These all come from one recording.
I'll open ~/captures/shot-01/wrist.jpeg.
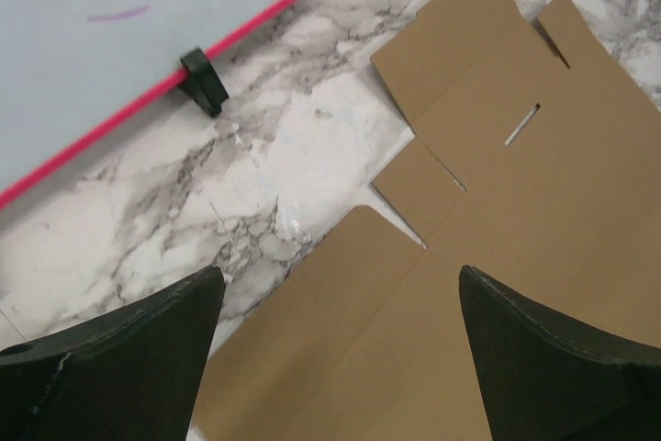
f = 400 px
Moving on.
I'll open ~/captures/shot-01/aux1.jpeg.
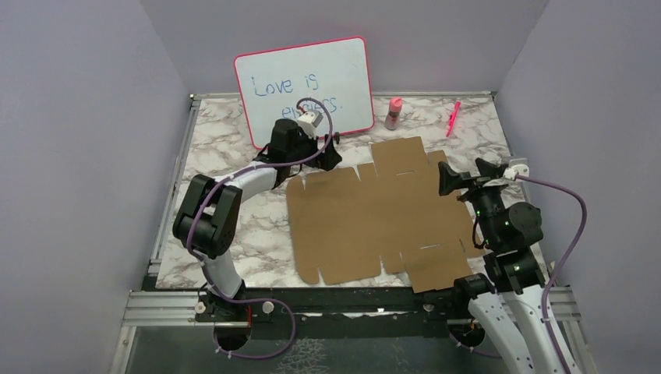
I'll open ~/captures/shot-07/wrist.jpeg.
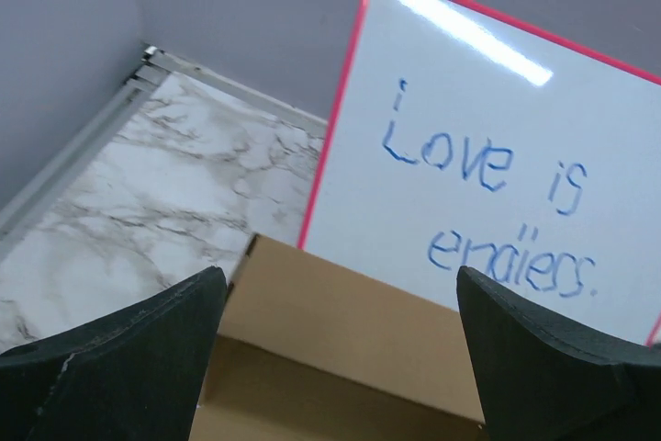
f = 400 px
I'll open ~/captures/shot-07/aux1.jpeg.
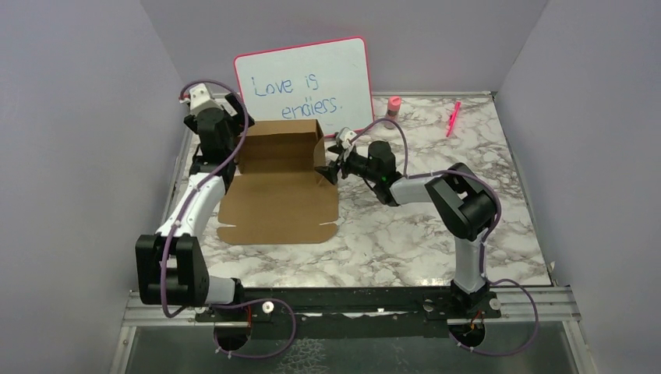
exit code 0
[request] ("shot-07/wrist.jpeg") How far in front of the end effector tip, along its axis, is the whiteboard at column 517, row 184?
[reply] 17 centimetres
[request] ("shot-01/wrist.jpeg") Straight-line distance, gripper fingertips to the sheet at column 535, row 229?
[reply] 23 centimetres
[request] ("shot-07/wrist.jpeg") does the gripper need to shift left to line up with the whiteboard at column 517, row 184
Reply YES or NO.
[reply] NO
